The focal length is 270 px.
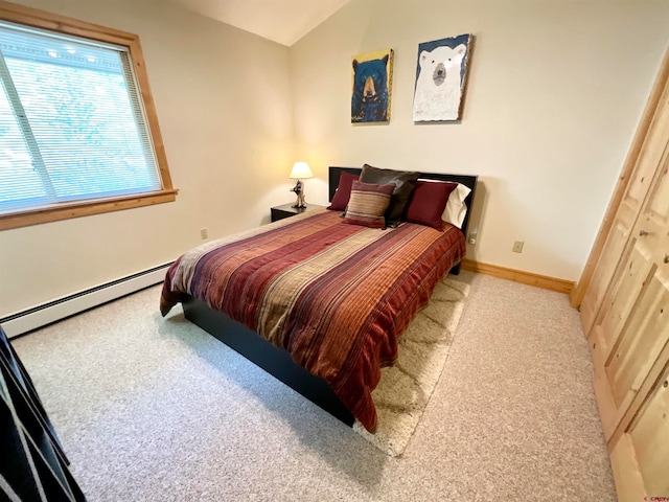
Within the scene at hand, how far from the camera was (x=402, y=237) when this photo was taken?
2008 mm

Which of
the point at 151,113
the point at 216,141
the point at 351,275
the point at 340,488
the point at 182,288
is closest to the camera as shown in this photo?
the point at 340,488

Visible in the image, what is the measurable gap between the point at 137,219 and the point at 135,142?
0.64 meters

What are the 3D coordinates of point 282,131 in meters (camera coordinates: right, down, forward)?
(-0.65, -1.50, 3.45)

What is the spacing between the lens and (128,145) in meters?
2.27

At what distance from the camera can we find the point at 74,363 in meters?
1.70

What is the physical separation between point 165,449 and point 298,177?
8.74ft

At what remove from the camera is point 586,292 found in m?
2.06

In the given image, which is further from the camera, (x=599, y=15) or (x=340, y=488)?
(x=599, y=15)

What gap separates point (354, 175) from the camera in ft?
9.62

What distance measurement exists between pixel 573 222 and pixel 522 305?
2.65ft

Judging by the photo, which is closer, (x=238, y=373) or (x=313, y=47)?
(x=238, y=373)

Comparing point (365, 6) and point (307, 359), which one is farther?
point (365, 6)

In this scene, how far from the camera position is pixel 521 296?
2.35m

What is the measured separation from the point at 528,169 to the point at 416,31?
1.55m

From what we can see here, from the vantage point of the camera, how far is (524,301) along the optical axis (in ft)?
7.46

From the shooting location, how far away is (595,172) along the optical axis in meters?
2.07

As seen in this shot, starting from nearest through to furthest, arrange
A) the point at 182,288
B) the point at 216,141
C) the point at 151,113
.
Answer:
the point at 182,288
the point at 151,113
the point at 216,141

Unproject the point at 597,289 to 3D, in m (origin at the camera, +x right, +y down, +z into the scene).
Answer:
(1.80, 0.26, 1.88)

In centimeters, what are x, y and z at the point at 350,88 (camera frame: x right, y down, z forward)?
(17, -174, 294)

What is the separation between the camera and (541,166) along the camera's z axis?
2.24 metres

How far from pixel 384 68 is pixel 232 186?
197 cm

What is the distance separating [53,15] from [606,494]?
151 inches
